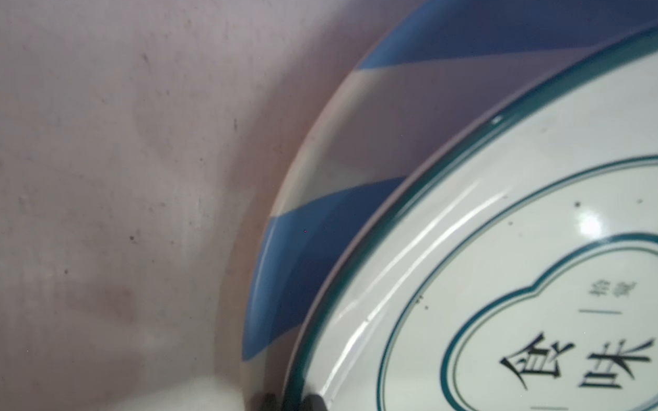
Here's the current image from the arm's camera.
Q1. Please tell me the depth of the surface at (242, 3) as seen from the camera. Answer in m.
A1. 0.082 m

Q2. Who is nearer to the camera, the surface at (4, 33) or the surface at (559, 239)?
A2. the surface at (4, 33)

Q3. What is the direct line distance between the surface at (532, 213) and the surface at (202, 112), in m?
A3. 0.087 m

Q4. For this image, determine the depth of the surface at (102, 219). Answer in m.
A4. 0.081 m

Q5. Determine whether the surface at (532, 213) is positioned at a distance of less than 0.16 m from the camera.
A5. yep

